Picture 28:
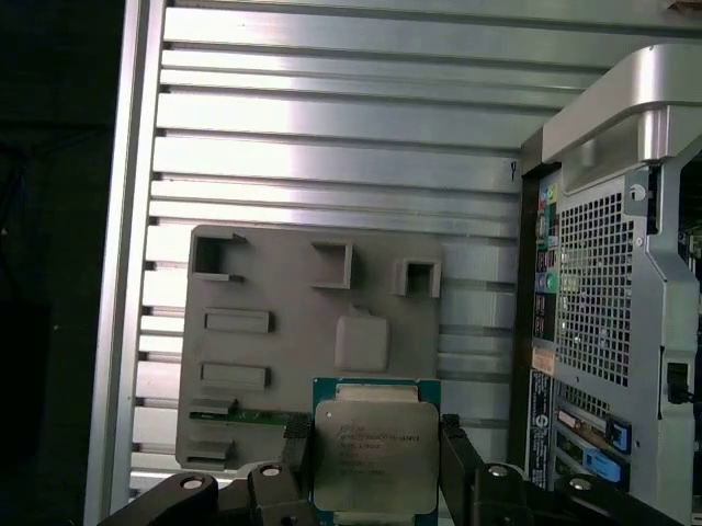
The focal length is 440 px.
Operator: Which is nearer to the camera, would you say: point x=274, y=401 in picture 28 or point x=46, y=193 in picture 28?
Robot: Point x=274, y=401 in picture 28 is nearer the lens.
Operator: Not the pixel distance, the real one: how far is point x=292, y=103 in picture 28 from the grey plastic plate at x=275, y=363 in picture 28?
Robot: That's roughly 22.9 cm.
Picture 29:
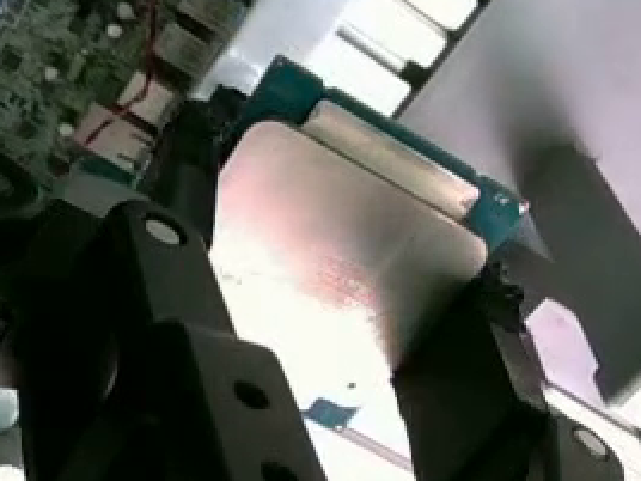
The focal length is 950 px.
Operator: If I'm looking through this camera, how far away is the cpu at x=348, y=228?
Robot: Around 14.1 cm.
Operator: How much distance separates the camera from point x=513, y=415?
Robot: The camera is 12.8 cm from point x=513, y=415.
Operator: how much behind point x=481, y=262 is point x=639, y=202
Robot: 25.1 cm more distance.
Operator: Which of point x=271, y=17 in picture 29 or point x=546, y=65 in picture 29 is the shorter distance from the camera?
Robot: Point x=271, y=17 in picture 29 is nearer.
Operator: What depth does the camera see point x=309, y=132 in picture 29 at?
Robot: The depth is 13.4 cm.
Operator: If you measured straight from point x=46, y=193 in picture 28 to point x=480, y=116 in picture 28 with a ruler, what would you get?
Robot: About 130.0 cm.
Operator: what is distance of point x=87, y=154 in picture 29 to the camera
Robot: 35.7 cm from the camera.
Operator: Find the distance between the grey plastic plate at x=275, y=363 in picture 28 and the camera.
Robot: Approximately 37.2 cm.
